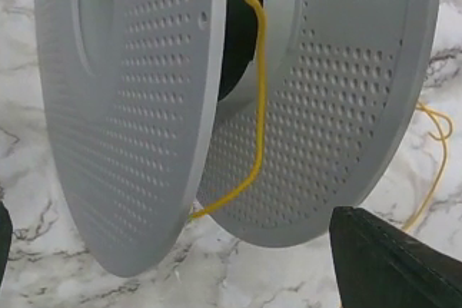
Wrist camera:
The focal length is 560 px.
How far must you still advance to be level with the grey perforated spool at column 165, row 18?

3.3 centimeters.

